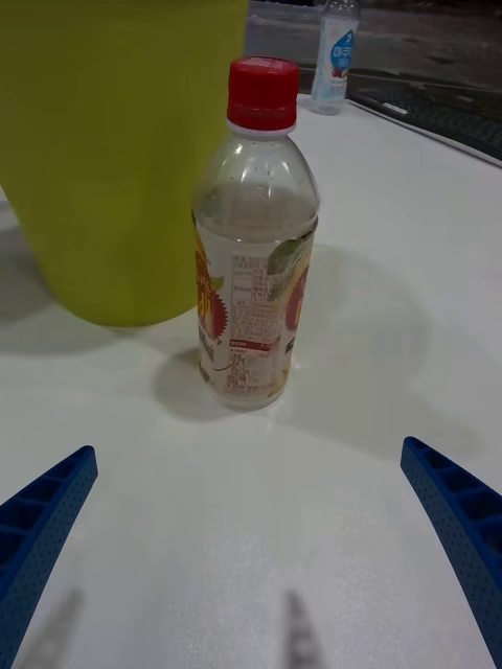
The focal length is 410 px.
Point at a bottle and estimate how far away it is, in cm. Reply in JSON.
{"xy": [254, 241], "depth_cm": 20.2}
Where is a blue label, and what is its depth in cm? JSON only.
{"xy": [337, 58], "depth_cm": 70.4}
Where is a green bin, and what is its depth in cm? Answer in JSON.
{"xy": [116, 158], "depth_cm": 24.5}
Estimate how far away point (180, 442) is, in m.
0.278
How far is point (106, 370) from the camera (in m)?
0.321
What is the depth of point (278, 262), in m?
0.211
